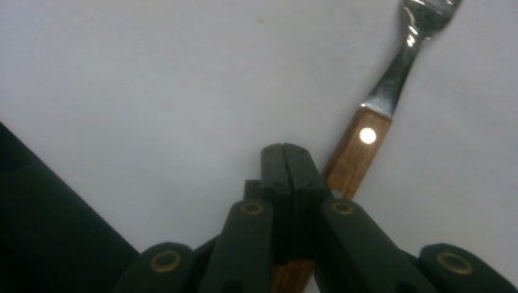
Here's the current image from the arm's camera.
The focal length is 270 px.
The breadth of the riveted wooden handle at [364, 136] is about 1.5 centimeters.
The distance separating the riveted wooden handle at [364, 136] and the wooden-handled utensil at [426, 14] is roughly 6.2 centimeters.
